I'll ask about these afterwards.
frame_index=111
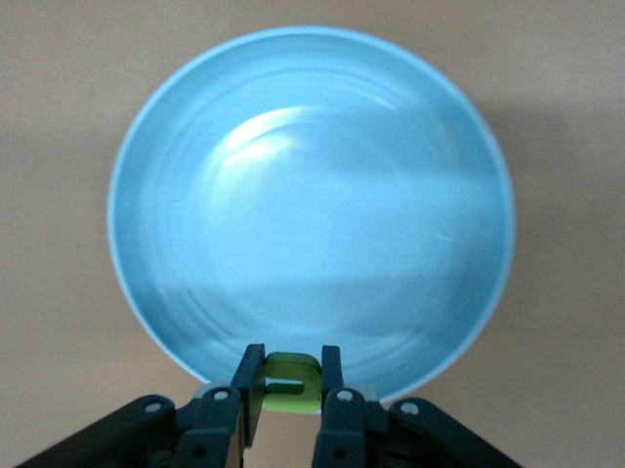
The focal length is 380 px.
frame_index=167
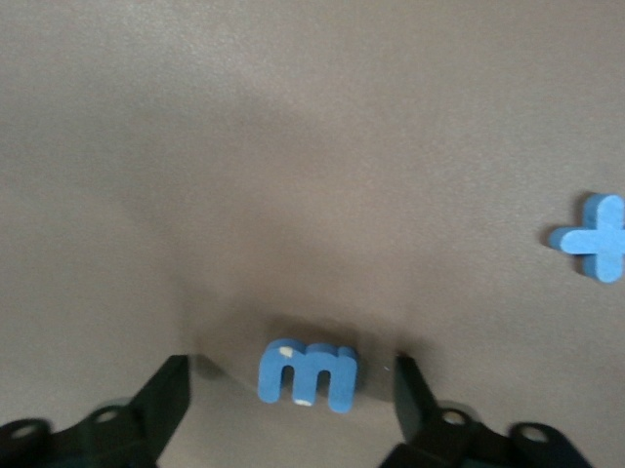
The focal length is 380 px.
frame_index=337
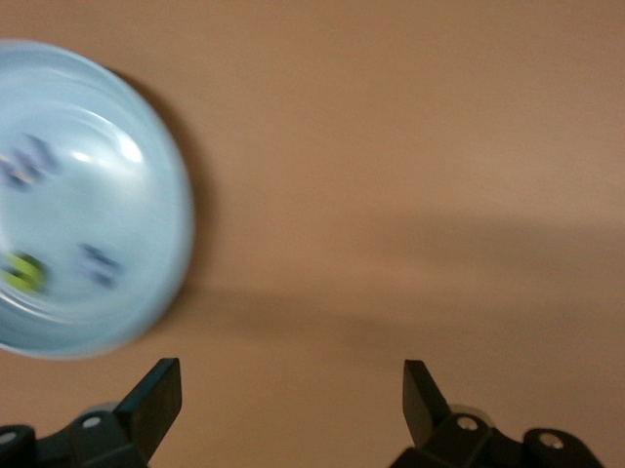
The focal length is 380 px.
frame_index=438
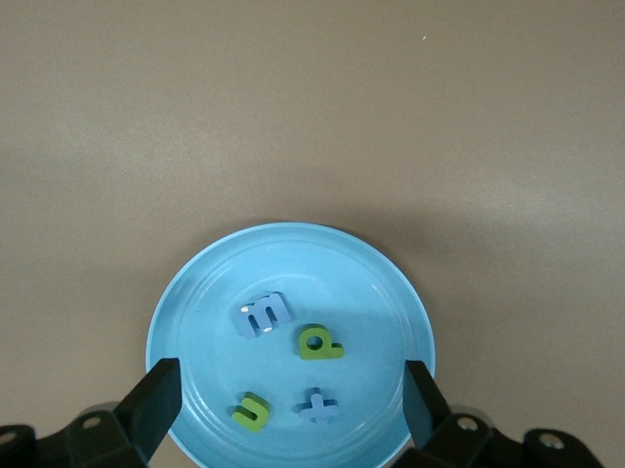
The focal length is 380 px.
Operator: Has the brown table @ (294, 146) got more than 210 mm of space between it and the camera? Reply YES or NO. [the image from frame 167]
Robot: NO.
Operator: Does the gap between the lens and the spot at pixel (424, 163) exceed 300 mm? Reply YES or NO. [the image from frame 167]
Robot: NO.
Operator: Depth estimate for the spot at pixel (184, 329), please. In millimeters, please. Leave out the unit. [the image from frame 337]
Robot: 271
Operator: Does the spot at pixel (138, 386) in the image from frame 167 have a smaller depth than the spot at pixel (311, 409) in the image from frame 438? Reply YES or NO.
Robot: YES.
